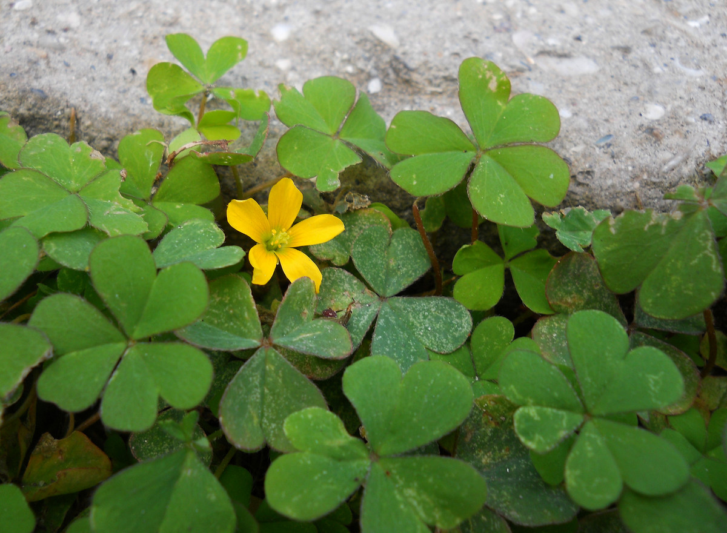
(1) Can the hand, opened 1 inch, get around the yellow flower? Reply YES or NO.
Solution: YES
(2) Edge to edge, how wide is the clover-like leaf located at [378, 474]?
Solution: It measures about 0.7 inches.
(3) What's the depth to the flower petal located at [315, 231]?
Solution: Roughly 2.7 inches.
